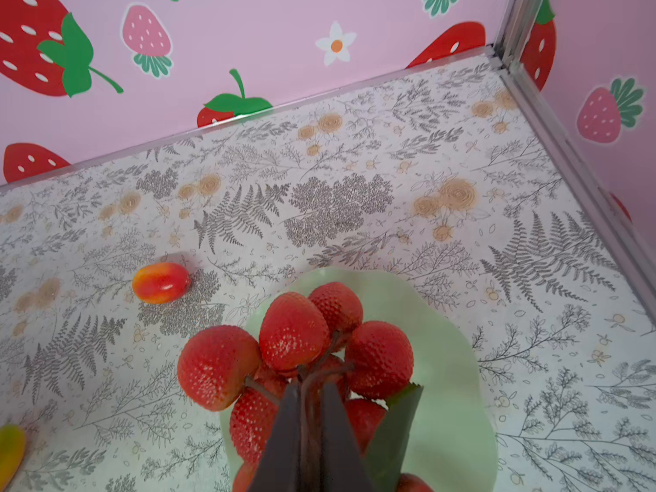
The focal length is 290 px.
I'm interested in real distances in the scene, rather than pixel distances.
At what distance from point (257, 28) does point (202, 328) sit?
407 millimetres

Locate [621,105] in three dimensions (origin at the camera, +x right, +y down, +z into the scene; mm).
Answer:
(331, -150, 346)

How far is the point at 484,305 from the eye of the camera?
0.32 metres

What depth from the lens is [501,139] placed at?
401mm

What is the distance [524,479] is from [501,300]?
0.14m

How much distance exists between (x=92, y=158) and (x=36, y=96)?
133 millimetres

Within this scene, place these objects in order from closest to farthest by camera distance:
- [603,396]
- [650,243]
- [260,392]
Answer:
[260,392] → [603,396] → [650,243]

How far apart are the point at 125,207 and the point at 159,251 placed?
4.83 inches

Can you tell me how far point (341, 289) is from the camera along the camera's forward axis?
0.14 metres

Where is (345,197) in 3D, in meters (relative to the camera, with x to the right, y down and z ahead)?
(0.023, -0.064, 0.407)

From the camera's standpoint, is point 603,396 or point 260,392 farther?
point 603,396

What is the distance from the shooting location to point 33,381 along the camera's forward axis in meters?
0.38

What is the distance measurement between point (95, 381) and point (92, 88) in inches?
16.71

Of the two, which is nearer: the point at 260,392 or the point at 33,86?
the point at 260,392

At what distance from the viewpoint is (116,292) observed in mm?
411

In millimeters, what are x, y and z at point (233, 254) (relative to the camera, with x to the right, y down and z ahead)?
(-134, 10, 403)

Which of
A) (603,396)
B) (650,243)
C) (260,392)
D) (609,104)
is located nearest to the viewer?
(260,392)

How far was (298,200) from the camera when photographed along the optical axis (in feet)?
1.37

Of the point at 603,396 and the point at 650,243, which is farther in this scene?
the point at 650,243

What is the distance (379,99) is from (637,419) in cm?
44.8

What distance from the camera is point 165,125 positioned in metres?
0.53

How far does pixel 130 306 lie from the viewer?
0.40 metres

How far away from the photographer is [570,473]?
262 millimetres
